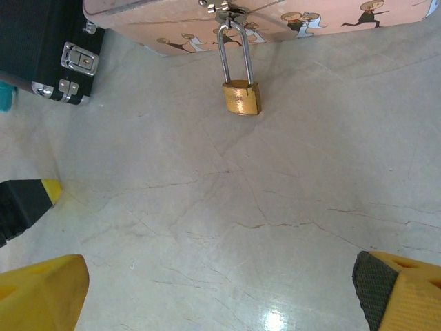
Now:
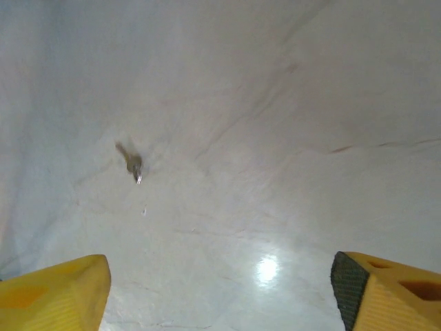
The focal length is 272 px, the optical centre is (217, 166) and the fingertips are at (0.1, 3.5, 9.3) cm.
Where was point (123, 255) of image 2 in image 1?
[115, 301]
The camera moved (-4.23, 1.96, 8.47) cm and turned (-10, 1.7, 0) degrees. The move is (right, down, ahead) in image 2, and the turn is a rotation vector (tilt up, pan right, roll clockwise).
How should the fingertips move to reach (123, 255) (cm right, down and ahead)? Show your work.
Same point in image 1: (115, 301)
Lens distortion: small, but the shift is too small to rely on once the turn is undone
Estimated depth: about 24.8 cm
Right of the camera = (x - centre x) * depth / focal length = (123 - 217) * 24.8 / 272 = -8.6 cm
Down from the camera = (y - centre y) * depth / focal length = (255 - 166) * 24.8 / 272 = 8.1 cm
Offset = (right, down, depth) - fingertips = (-8.6, 8.1, 24.8) - (0.1, 3.5, 9.3) = (-8.7, 4.6, 15.5) cm
If I closed now, would that point be between the fingertips? no
